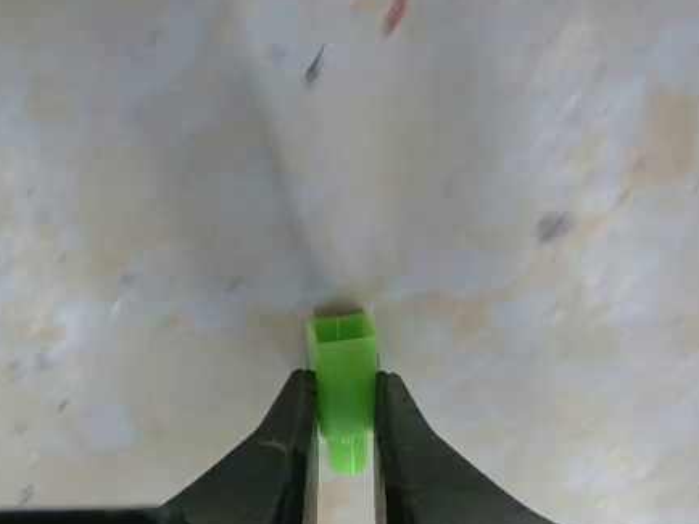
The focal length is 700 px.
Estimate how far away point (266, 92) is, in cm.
13.2
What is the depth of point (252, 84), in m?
0.131
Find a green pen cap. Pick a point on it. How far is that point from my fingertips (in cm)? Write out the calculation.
Where the fingertips would meet: pixel (348, 392), depth ~ 14.9 cm
Green pen cap: pixel (343, 355), depth ~ 14.1 cm
Forward = object depth - fingertip depth = 14.1 - 14.9 = -0.8 cm
Right of the fingertips ~ -0.1 cm
Down from the fingertips ~ -0.8 cm
Total distance = sqrt(forward**2 + right**2 + down**2) = sqrt((-0.8)**2 + (-0.1)**2 + (-0.8)**2) = 1.1 cm
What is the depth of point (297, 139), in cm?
13.5
